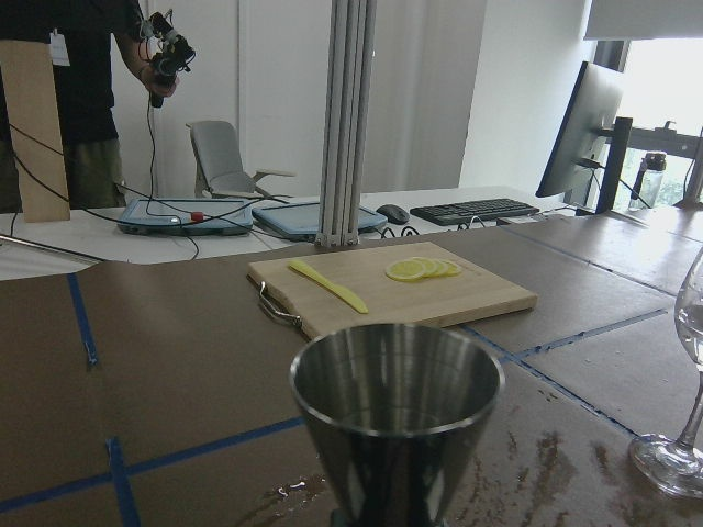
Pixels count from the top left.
The range from the camera to the point at (151, 287) is 65 cm.
The range from the camera to the point at (377, 293) is 65 cm.
The range from the camera to the point at (190, 495) is 35 cm.
The range from the camera to the point at (52, 466) is 36 cm.
The range from the camera to the point at (555, 417) is 47 cm.
The range from the camera to the point at (568, 392) is 51 cm.
